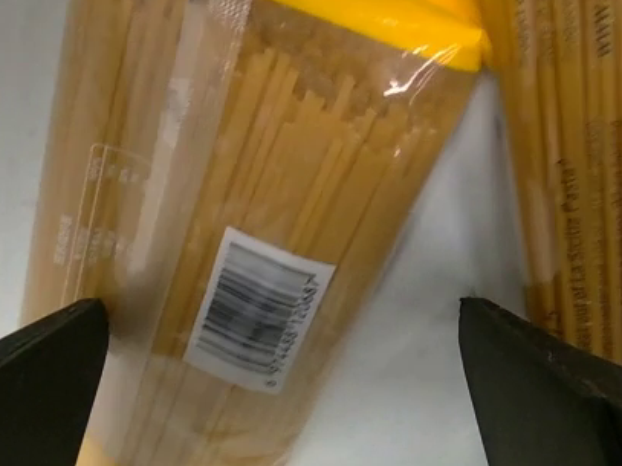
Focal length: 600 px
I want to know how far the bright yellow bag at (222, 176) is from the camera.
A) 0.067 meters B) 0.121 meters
B
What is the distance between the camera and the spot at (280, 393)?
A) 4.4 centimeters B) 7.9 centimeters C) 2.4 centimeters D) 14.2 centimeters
D
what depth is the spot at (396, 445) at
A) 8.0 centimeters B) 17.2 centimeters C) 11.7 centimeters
B
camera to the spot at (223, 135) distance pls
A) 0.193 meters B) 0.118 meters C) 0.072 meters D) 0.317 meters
B
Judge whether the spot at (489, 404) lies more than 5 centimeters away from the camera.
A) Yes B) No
A
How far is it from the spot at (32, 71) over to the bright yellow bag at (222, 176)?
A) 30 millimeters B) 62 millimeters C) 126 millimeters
B
